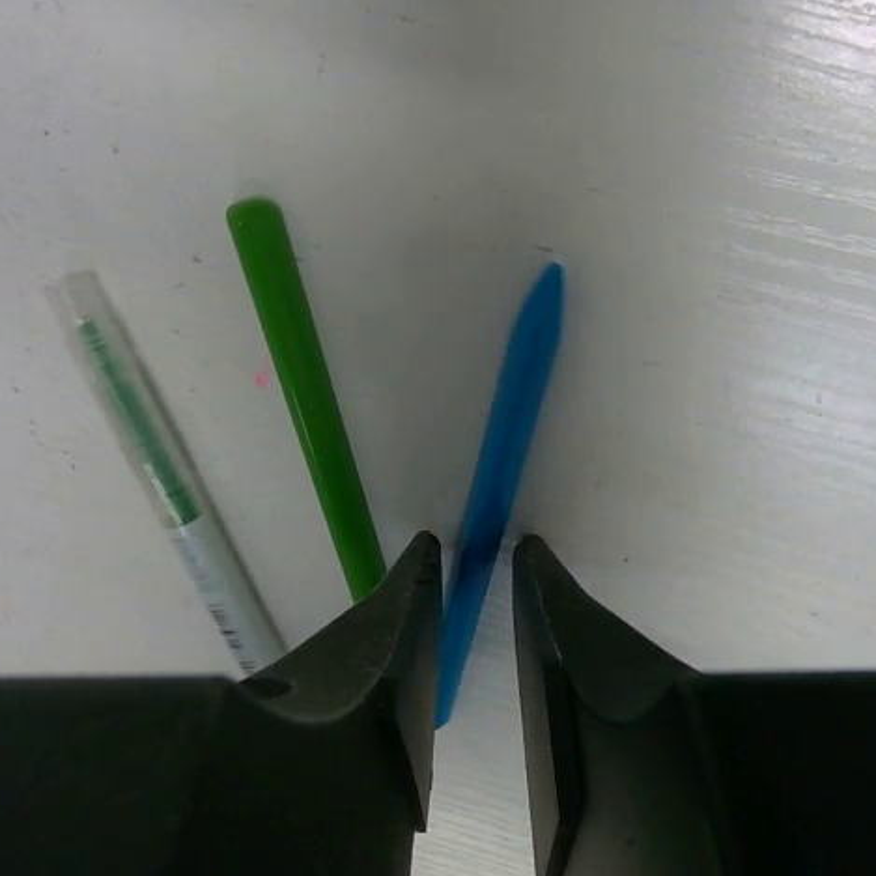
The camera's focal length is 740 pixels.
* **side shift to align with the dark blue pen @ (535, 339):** Right 10 mm
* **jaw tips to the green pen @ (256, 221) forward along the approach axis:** 25 mm
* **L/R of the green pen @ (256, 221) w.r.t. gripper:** Left
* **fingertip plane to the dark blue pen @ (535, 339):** 12 mm
